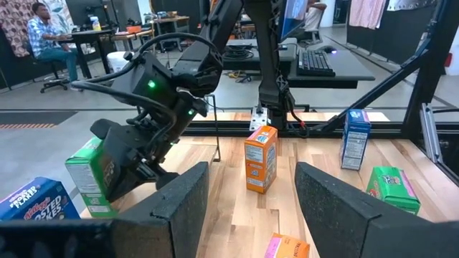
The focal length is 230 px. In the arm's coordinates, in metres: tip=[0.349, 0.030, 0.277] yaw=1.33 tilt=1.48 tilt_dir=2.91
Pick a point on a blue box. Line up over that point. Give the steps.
Blue box: pixel (40, 201)
Going straight down, the gripper lands: below the image
Offset right in the image ≈ -0.251 m
Offset up in the image ≈ 0.127 m
Image right, in the arm's axes = (cos(yaw), sin(yaw)) = (cos(1.33), sin(1.33)) = (0.238, 0.971)
Image up, in the arm's axes = (-sin(yaw), cos(yaw)) = (-0.971, 0.238)
Move = offset right · image right + offset up · image up = -0.251 · (0.238, 0.971) + 0.127 · (-0.971, 0.238) = (-0.183, -0.213) m
Goal = tip + move = (0.349, 0.030) + (-0.183, -0.213) = (0.166, -0.183) m
Distance to move = √((-0.183)² + (-0.213)²) = 0.281 m
Lined up before moving (within 0.02 m)? 0.281 ≥ 0.02, so no
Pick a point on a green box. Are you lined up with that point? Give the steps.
Green box: pixel (389, 187)
Going straight down, the gripper lands: below the image
Offset right in the image ≈ 0.196 m
Offset up in the image ≈ 0.160 m
Image right, in the arm's axes = (cos(yaw), sin(yaw)) = (cos(1.33), sin(1.33)) = (0.238, 0.971)
Image up, in the arm's axes = (-sin(yaw), cos(yaw)) = (-0.971, 0.238)
Move = offset right · image right + offset up · image up = 0.196 · (0.238, 0.971) + 0.160 · (-0.971, 0.238) = (-0.109, 0.228) m
Goal = tip + move = (0.349, 0.030) + (-0.109, 0.228) = (0.240, 0.258) m
Distance to move = √((-0.109)² + 0.228²) = 0.253 m
Lined up (within 0.02 m)? 0.253 ≥ 0.02, so no
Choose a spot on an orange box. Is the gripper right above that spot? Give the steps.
Orange box: pixel (260, 142)
Going straight down, the gripper lands: below the image
Offset right in the image ≈ 0.035 m
Offset up in the image ≈ 0.296 m
Image right, in the arm's axes = (cos(yaw), sin(yaw)) = (cos(1.33), sin(1.33)) = (0.238, 0.971)
Image up, in the arm's axes = (-sin(yaw), cos(yaw)) = (-0.971, 0.238)
Move = offset right · image right + offset up · image up = 0.035 · (0.238, 0.971) + 0.296 · (-0.971, 0.238) = (-0.279, 0.104) m
Goal = tip + move = (0.349, 0.030) + (-0.279, 0.104) = (0.070, 0.134) m
Distance to move = √((-0.279)² + 0.104²) = 0.298 m
Lined up (within 0.02 m)? 0.298 ≥ 0.02, so no
